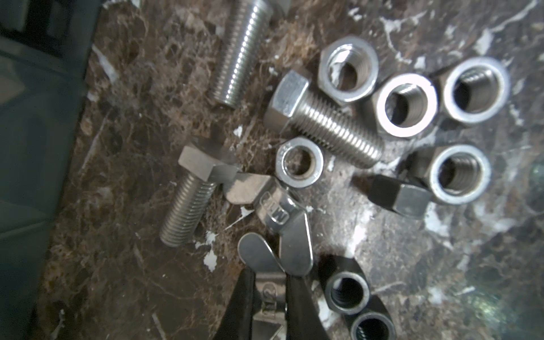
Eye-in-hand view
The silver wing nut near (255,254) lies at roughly 9.2 centimeters from the camera.
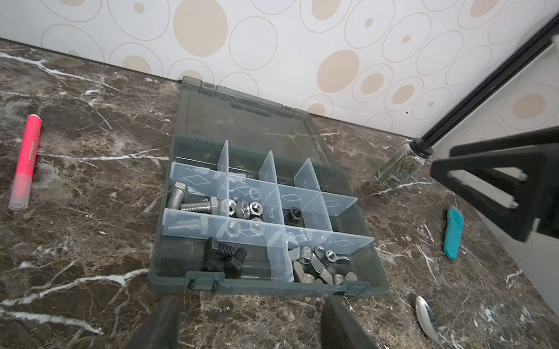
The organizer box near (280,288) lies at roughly 27.8 centimeters from the camera.
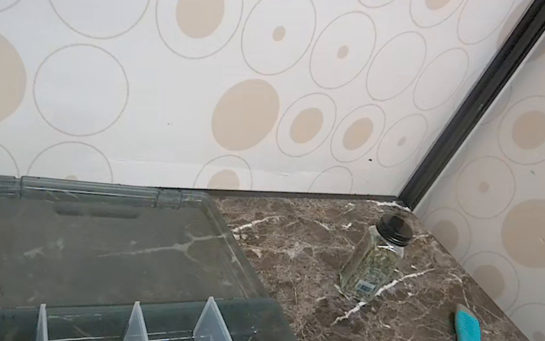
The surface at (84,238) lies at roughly 46.1 centimeters from the camera.
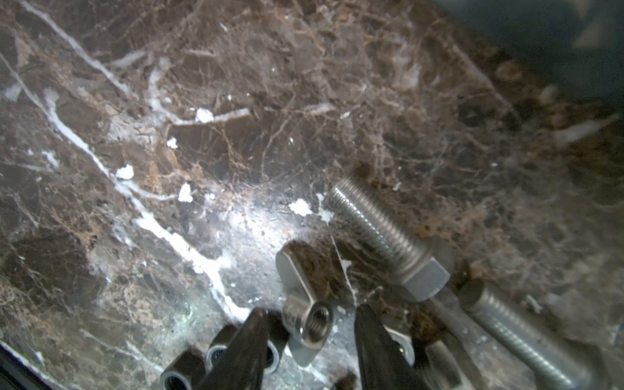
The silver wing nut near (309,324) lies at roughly 9.4 centimeters from the camera.
